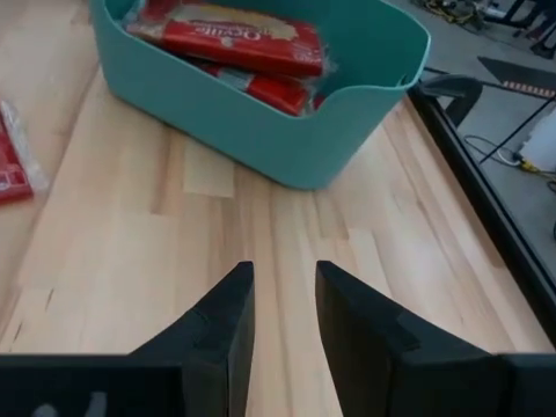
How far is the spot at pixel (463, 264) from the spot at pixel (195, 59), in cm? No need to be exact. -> 29 cm.
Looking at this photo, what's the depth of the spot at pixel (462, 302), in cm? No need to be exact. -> 30 cm.
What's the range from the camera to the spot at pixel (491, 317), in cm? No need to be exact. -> 30 cm.
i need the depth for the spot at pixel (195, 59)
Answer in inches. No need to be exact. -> 12 in.
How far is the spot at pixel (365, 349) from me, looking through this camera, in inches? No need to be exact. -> 3 in.
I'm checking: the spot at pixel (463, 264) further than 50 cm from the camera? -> No.
